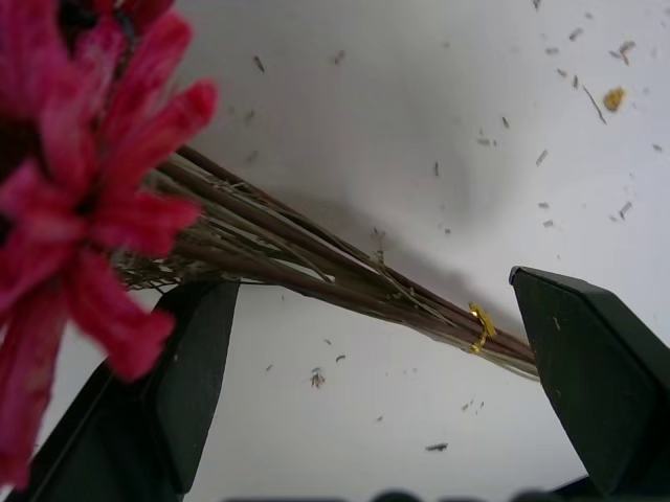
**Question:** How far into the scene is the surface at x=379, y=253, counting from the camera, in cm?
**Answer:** About 12 cm.

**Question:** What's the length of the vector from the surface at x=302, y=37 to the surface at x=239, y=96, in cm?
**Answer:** Estimated: 2 cm.

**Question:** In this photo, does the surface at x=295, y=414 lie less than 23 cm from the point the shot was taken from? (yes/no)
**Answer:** yes

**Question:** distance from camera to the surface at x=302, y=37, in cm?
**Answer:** Its depth is about 10 cm.

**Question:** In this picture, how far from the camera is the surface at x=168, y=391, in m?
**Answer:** Close to 0.06 m.

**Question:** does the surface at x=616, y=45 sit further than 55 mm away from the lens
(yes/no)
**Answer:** yes

